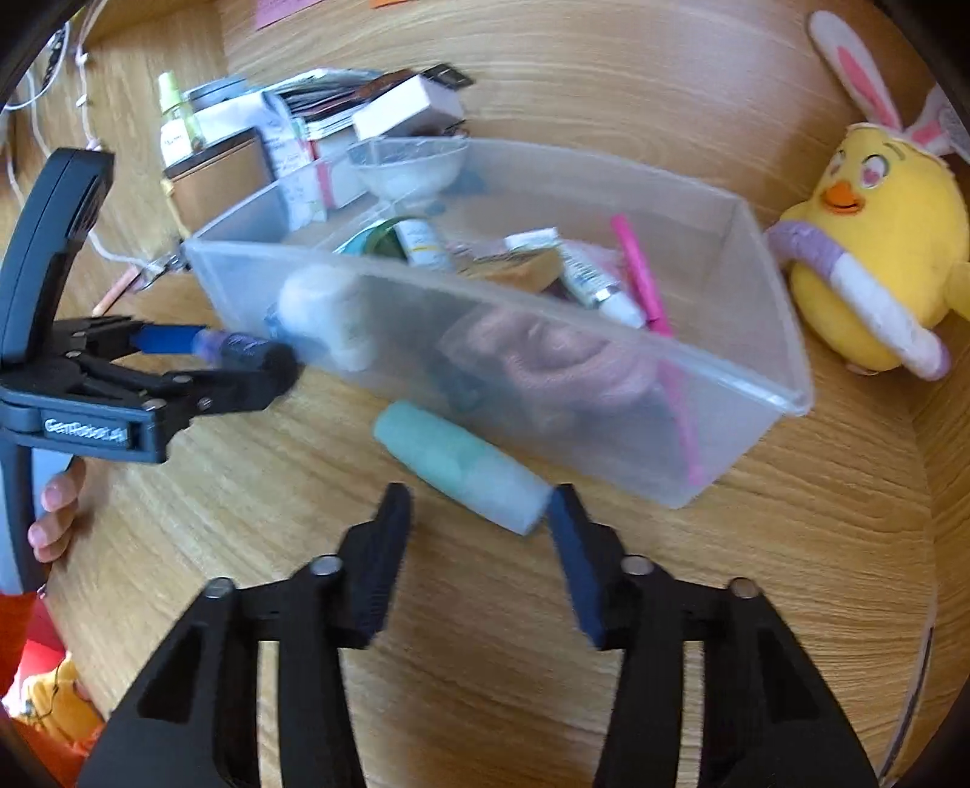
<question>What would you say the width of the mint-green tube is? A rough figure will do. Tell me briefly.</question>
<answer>23 millimetres wide.</answer>
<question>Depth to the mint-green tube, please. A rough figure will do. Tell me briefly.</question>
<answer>About 123 millimetres.</answer>
